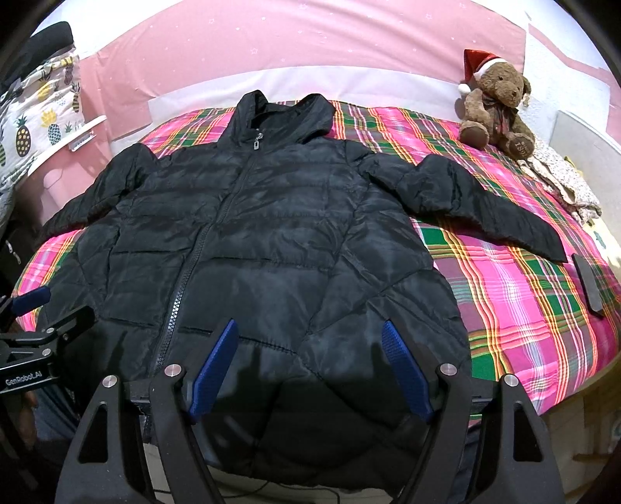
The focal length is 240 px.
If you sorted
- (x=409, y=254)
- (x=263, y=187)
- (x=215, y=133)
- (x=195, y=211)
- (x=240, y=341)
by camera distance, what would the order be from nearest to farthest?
(x=240, y=341)
(x=409, y=254)
(x=195, y=211)
(x=263, y=187)
(x=215, y=133)

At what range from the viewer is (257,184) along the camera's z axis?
0.341m

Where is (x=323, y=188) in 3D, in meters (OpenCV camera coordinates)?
(0.022, -0.101, 0.323)

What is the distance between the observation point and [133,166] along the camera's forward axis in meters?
0.348

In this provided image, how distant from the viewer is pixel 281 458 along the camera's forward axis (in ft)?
0.367

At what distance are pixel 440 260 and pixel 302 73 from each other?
2.881 feet

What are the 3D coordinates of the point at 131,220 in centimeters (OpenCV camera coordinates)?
(-25.5, -5.9, 27.2)

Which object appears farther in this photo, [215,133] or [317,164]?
[215,133]

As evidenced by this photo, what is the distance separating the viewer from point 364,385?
5.57 inches

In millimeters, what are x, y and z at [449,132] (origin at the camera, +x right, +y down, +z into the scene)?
(514, -465, 663)

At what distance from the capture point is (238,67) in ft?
2.295

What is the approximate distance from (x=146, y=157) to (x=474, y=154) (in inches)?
34.45

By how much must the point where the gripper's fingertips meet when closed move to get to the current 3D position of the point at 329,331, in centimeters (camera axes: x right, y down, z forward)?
(1.5, 1.7, 4.6)

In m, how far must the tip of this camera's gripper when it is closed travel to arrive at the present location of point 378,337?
0.067

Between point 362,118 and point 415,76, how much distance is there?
341 mm

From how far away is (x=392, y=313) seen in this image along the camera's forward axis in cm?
18.1

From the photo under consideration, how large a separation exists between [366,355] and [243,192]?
273mm

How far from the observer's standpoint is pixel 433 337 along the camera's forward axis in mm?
163

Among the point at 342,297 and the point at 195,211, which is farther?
the point at 195,211

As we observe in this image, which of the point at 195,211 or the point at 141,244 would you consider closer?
the point at 141,244

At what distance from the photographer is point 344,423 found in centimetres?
12.5

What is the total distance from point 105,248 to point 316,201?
0.296 m

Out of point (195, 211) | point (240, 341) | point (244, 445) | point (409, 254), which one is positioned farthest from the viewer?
point (195, 211)

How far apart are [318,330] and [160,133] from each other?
902 mm

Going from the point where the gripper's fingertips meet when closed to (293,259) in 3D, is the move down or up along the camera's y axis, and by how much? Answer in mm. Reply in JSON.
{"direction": "up", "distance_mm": 38}

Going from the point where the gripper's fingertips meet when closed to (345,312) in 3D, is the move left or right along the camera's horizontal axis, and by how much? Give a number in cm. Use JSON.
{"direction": "right", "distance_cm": 2.9}

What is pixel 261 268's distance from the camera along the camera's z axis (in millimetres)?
211
